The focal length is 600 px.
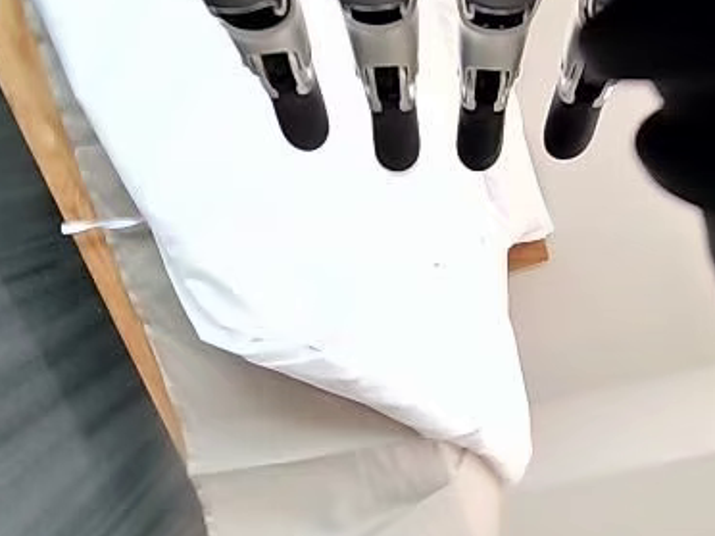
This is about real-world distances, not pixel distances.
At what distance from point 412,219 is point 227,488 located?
0.340m

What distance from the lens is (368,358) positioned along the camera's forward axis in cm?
52.7

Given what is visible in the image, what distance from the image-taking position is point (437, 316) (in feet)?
1.901

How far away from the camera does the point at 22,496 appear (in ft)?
2.583

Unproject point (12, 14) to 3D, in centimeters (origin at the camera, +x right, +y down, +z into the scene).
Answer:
(-29.1, -21.7, 55.4)

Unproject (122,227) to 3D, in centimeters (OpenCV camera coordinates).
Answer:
(-21.5, -3.8, 59.1)

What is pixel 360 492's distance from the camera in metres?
0.630

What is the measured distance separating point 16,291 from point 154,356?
34.5 cm

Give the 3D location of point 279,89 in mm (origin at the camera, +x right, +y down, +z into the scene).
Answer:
(-18, -43, 147)

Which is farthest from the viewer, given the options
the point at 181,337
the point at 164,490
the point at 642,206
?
the point at 642,206

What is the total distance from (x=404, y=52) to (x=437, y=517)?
57.6cm

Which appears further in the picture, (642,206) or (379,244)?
(642,206)

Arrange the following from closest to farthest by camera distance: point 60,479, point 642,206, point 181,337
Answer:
point 181,337 < point 60,479 < point 642,206

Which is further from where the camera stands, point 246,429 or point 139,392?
point 139,392

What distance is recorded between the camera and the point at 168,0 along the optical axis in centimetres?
50.8

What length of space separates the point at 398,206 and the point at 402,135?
1.375ft

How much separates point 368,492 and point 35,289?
56.4 cm

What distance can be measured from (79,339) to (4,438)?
0.187 metres

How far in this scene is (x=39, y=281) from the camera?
908mm

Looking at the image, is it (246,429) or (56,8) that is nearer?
(56,8)

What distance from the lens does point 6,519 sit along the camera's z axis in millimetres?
761

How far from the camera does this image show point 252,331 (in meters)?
0.528

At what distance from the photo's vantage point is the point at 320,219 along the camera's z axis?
0.533 metres
